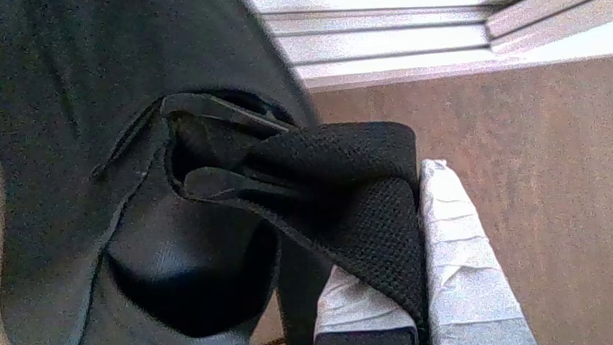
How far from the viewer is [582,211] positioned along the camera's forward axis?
38.99 inches

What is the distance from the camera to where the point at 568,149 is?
39.68 inches

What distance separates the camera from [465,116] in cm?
87.1

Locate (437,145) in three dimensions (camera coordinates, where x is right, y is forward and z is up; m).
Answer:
(0.241, 0.829, 0.049)

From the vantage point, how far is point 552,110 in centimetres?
100.7

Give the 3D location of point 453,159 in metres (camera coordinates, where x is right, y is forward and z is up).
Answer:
(0.277, 0.846, 0.023)

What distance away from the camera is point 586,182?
1.011 m

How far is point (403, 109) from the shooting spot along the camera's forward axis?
0.800 meters

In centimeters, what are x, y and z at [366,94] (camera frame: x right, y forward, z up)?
(10.0, 76.1, 12.6)

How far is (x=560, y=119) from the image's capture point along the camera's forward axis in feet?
3.330

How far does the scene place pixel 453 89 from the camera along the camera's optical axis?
869 millimetres

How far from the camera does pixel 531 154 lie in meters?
0.954
